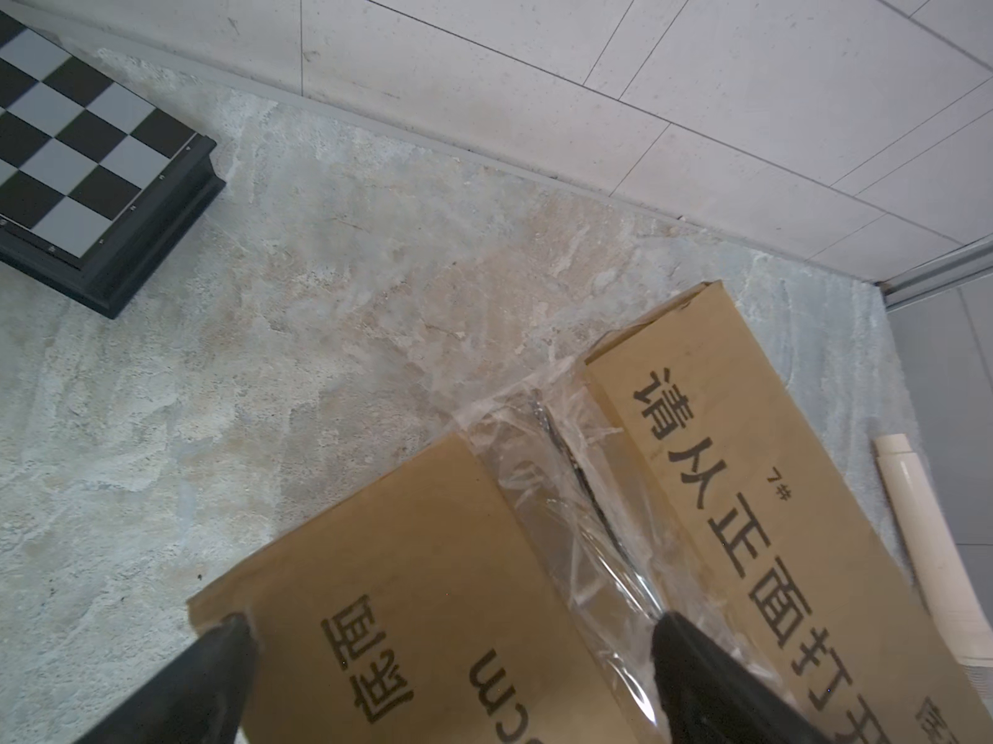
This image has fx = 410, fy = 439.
[request] To reach the checkered board case at (23, 147), which vertical direction in the picture must the box at (779, 515) travel?
[reply] up
[request] The checkered board case at (23, 147) is the goal; which way does the box at (779, 515) move relative to the camera: farther or closer?
[reply] farther
[request] In this photo, with respect to the checkered board case at (23, 147), does the box at (779, 515) appear left or right?
[reply] right
